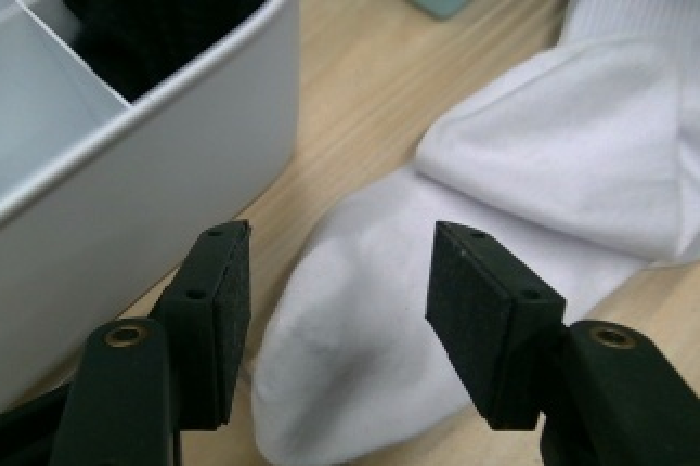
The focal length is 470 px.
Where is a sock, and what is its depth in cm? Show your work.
Pixel: (594, 159)
Opposite edges: (429, 129), (585, 311)
Span in the image = √((585 − 429)² + (311 − 129)²) = 240 px
Real span ≈ 8.5 cm
Depth = focal length × real span ÷ span in the image = 470 × 8.5 ÷ 240 = 16.6 cm
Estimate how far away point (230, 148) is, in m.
0.137
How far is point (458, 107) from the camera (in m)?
0.186
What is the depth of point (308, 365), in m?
0.152
